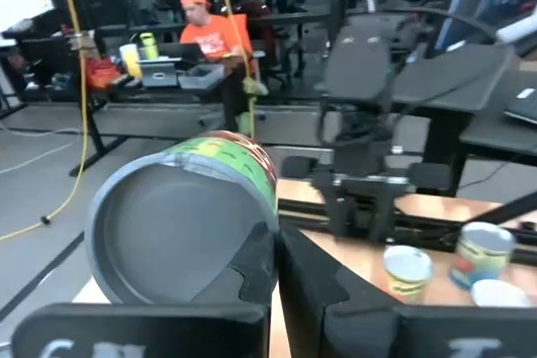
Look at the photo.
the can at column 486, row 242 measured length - 4.0 inches
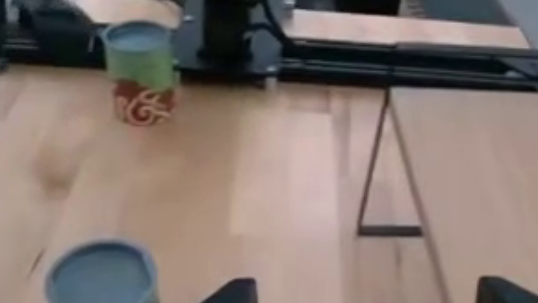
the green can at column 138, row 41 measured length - 4.0 inches
